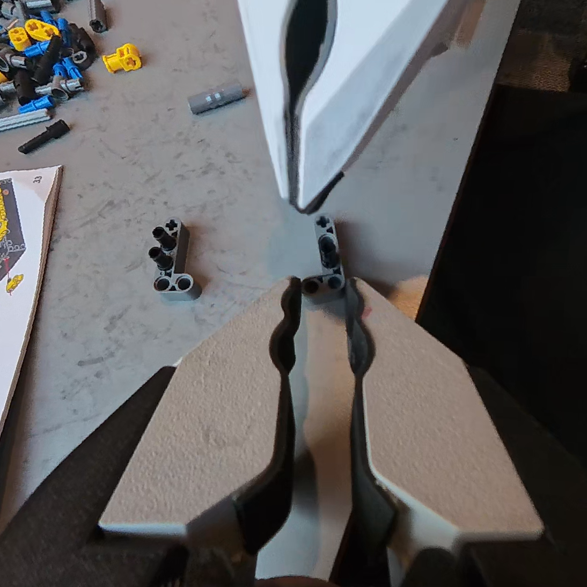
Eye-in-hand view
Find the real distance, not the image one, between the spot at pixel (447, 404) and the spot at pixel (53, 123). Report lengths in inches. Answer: 9in.
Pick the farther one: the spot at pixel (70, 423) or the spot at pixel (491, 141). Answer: The spot at pixel (491, 141).
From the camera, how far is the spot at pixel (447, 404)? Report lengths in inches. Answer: 3in.
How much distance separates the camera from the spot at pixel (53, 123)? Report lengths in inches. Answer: 8in.
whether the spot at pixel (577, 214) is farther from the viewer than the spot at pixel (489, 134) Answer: No.
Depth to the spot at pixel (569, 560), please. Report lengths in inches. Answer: 2in.
